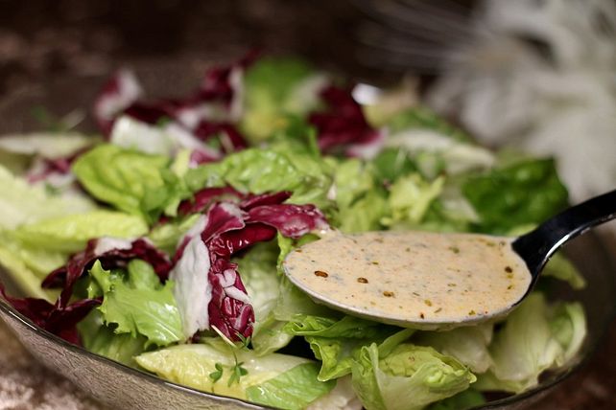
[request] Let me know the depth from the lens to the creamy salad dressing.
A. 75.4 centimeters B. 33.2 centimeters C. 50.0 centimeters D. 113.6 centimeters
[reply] B.
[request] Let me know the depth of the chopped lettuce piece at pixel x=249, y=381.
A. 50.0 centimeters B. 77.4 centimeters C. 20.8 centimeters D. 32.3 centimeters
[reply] D.
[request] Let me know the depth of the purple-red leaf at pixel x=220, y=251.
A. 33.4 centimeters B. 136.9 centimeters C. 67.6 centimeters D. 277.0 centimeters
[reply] A.
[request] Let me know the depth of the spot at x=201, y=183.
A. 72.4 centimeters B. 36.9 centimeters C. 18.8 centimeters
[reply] B.
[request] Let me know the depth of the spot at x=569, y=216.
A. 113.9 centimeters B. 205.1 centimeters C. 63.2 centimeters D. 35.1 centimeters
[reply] D.
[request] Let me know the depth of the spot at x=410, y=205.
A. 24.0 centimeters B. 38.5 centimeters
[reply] B.
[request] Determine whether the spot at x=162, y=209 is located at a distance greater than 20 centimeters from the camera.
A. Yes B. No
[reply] A.
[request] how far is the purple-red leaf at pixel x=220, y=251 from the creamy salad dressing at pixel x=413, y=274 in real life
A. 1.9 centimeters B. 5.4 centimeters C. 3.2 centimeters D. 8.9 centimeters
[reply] B.
